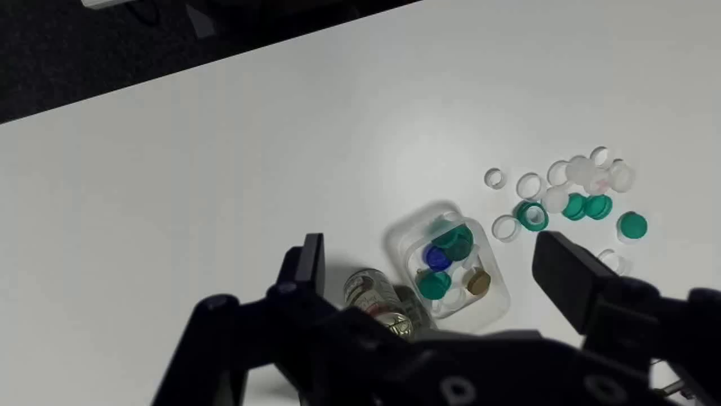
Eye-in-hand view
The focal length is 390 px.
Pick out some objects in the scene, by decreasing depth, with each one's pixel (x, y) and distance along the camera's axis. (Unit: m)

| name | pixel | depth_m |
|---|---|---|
| green bottle cap | [631, 225] | 0.619 |
| green bottle cap | [597, 207] | 0.596 |
| green bottle cap | [574, 211] | 0.591 |
| white bottle cap | [622, 177] | 0.589 |
| white bottle cap | [506, 228] | 0.584 |
| white bottle cap | [599, 183] | 0.583 |
| white bottle cap | [556, 199] | 0.579 |
| green bottle cap | [532, 216] | 0.578 |
| white bottle cap | [602, 157] | 0.571 |
| white bottle cap | [580, 170] | 0.569 |
| white bottle cap | [556, 175] | 0.567 |
| white bottle cap | [531, 187] | 0.567 |
| green bottle cap | [433, 286] | 0.567 |
| blue bottle cap | [435, 258] | 0.559 |
| clear plastic container | [412, 238] | 0.556 |
| white bottle cap | [494, 178] | 0.549 |
| green bottle cap | [462, 248] | 0.545 |
| metal beverage can | [369, 290] | 0.509 |

